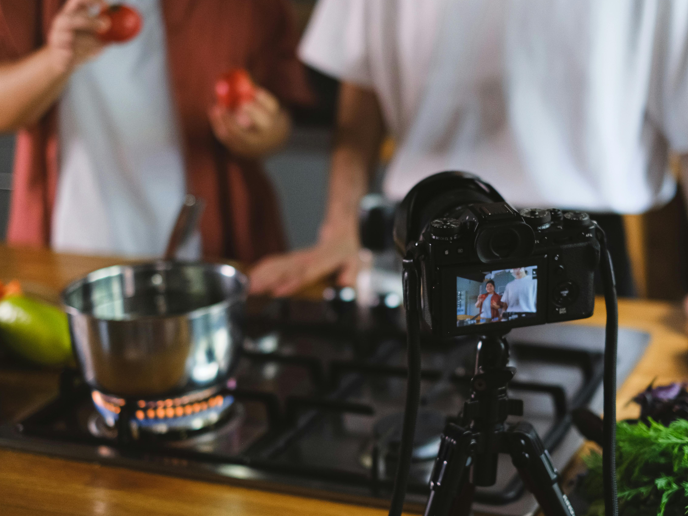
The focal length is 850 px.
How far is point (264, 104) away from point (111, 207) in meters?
0.35

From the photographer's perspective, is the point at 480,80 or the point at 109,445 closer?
the point at 109,445

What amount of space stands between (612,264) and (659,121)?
811 mm

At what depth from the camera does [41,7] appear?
129 cm

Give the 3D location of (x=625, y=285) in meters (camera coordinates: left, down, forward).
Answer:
(-0.47, 0.05, 1.41)

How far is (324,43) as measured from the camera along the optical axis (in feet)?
4.92

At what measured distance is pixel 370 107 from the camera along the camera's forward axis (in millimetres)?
1555

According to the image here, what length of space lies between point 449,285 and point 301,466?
313 mm

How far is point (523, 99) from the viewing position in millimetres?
1344

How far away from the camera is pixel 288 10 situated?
172 centimetres

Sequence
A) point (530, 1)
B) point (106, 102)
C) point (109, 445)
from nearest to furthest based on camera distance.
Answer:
point (109, 445), point (530, 1), point (106, 102)

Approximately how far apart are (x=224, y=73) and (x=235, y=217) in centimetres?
28

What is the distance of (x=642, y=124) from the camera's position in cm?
132

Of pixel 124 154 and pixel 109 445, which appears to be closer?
pixel 109 445

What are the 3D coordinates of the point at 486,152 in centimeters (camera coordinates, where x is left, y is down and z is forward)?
(-23, -17, 138)

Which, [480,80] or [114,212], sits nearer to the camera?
[480,80]

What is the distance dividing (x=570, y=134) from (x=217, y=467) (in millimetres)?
847

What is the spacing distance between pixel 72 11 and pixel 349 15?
1.48 ft

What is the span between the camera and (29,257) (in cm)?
142

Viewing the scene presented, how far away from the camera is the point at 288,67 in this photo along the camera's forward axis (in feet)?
5.52

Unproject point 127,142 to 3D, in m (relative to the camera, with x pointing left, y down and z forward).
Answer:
(0.40, -0.21, 1.59)

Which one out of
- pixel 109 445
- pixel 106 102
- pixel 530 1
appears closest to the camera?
pixel 109 445

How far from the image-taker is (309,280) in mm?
1315
